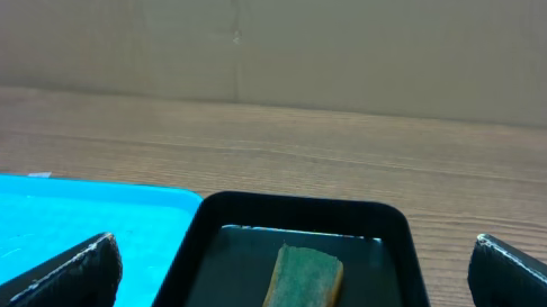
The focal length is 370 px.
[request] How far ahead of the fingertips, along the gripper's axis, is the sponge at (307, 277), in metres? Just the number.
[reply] 0.132
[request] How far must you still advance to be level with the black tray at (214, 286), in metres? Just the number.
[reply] 0.143
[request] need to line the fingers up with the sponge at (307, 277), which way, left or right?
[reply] right
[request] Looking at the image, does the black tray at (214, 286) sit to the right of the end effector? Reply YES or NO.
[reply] NO
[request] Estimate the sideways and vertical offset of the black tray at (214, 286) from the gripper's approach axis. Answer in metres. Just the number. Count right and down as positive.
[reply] (-0.065, 0.177)
